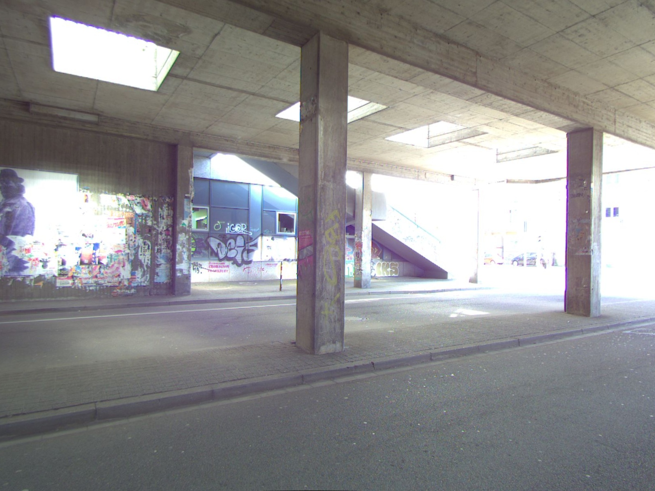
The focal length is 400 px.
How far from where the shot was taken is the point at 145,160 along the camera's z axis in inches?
463

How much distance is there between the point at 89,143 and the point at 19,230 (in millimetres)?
2828

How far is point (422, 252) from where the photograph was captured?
67.1ft

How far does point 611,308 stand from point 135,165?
13161mm

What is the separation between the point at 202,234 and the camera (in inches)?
637

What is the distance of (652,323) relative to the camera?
8.54 m

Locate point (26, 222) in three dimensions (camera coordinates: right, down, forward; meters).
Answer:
(-7.80, -0.57, 10.19)

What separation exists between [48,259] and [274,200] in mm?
9197

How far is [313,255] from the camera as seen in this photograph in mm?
5203

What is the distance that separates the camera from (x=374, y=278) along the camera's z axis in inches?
729

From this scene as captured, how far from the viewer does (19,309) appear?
29.8ft

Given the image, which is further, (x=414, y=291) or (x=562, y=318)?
(x=414, y=291)

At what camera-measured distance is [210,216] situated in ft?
53.6

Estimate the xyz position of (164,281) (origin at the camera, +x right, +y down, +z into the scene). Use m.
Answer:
(-4.95, 1.06, 12.09)

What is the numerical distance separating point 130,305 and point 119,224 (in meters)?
2.45

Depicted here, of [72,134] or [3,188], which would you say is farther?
[72,134]

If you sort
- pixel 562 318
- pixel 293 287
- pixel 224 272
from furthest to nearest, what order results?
pixel 224 272, pixel 562 318, pixel 293 287

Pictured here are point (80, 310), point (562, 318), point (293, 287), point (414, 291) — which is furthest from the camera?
point (414, 291)

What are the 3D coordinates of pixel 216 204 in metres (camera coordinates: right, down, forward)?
(-4.60, -1.62, 16.49)

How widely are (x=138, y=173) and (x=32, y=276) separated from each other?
381 centimetres

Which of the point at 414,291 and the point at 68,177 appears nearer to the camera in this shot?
the point at 68,177

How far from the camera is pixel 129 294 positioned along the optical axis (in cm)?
1142

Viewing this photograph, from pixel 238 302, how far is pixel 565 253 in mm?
8218
